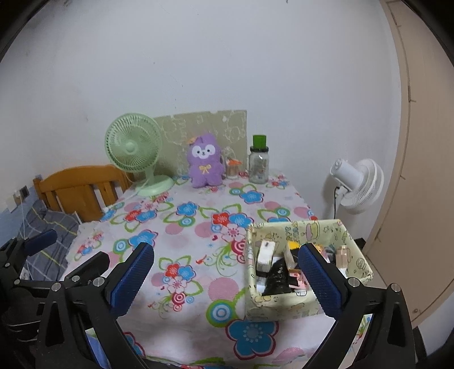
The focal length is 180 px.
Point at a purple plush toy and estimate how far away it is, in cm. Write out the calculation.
Location: (204, 161)
Endpoints: (188, 162), (221, 158)
Span in pixels = √((221 - 188)² + (162 - 158)²) = 33 px
Physical span ≈ 13.0 cm
Depth = focal length · physical span / span in pixels = 180 · 13.0 / 33 = 70.9 cm
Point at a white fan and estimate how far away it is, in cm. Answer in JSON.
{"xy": [355, 184], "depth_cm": 64.5}
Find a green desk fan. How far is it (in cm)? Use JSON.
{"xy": [131, 150], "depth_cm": 50.6}
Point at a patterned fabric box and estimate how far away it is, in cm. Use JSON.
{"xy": [283, 306], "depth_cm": 17.6}
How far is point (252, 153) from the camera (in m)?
0.65
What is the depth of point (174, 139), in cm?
72.8
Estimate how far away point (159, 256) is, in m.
0.37
